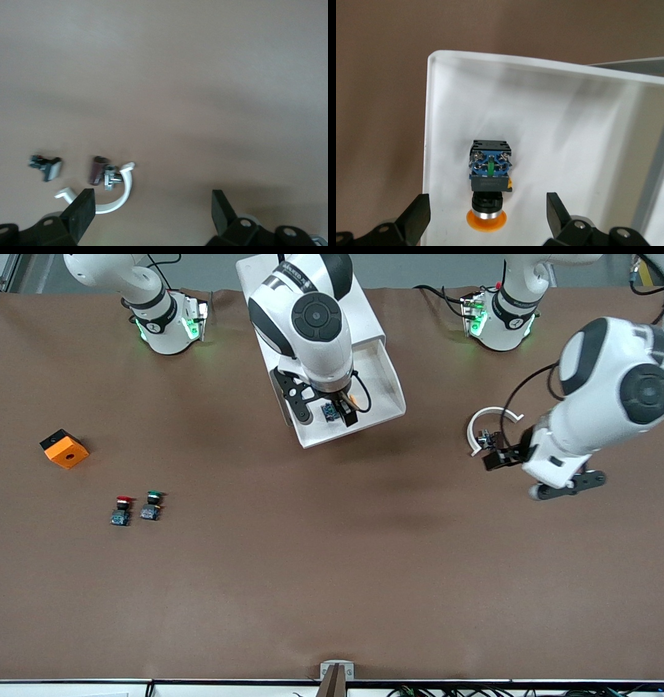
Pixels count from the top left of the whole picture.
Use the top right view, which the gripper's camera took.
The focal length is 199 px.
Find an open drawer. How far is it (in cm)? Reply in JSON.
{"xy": [551, 128], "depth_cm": 19.9}
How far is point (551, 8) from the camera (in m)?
0.37
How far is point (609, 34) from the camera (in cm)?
40.1
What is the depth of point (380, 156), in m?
0.40
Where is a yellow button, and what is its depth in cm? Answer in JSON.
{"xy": [490, 189], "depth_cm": 18.6}
